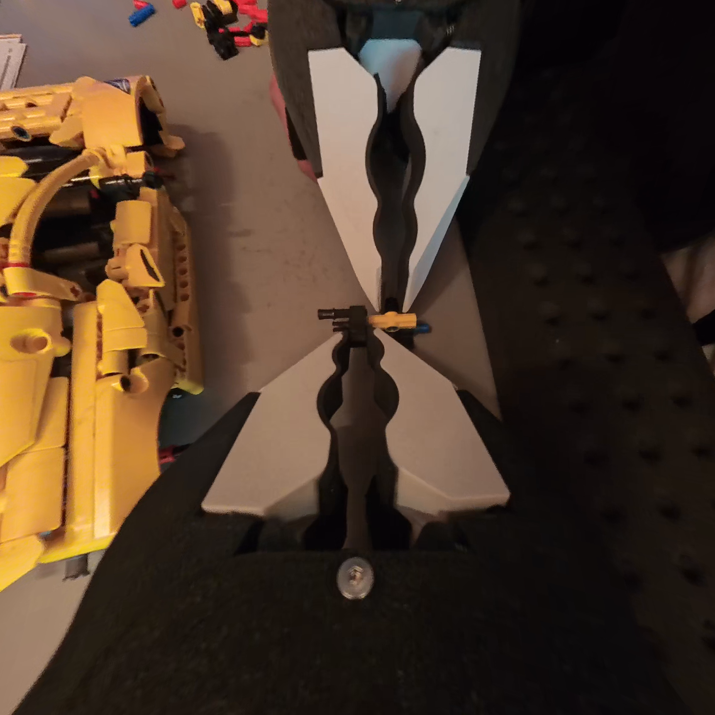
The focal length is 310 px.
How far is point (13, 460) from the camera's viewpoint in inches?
3.79

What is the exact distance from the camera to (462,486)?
6.7 cm

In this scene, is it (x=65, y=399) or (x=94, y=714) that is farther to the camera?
(x=65, y=399)

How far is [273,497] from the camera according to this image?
0.065 metres

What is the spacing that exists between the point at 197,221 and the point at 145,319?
9.3 centimetres

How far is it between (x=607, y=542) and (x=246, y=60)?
36.5cm

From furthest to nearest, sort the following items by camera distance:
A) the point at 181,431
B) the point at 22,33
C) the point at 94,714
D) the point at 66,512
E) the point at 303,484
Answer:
the point at 22,33
the point at 181,431
the point at 66,512
the point at 303,484
the point at 94,714

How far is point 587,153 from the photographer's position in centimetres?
18.3

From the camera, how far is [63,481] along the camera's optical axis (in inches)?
3.83

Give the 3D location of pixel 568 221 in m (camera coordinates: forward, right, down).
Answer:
(0.167, 0.114, -0.073)

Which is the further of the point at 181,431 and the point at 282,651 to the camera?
the point at 181,431

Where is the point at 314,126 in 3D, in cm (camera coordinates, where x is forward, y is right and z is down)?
(12.2, -1.6, -9.0)

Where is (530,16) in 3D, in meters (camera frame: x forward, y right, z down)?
(0.193, 0.107, -0.210)

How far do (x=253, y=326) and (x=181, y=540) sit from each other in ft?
0.405

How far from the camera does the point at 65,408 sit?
0.104 metres

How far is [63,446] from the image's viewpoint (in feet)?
0.332

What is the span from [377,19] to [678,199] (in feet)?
0.587

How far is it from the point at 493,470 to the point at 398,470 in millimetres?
22

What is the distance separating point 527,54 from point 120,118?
0.250 meters

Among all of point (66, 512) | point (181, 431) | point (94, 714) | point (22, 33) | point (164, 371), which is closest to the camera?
point (94, 714)

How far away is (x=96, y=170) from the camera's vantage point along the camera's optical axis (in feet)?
0.474

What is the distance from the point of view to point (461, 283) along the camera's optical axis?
17.7 centimetres
